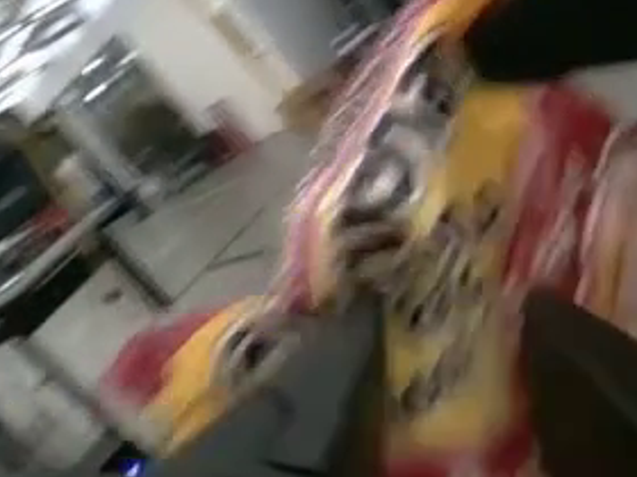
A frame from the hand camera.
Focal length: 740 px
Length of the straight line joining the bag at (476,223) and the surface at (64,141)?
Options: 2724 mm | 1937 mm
2724 mm

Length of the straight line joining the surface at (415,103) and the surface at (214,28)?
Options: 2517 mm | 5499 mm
5499 mm

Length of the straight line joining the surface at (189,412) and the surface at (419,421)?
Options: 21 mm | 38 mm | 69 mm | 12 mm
38 mm

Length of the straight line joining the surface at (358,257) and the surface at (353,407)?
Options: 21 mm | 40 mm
40 mm

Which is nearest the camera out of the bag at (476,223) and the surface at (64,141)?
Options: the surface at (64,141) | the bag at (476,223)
the bag at (476,223)

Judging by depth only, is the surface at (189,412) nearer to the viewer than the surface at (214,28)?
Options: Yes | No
Yes

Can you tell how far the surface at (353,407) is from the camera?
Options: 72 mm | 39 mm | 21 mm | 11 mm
72 mm

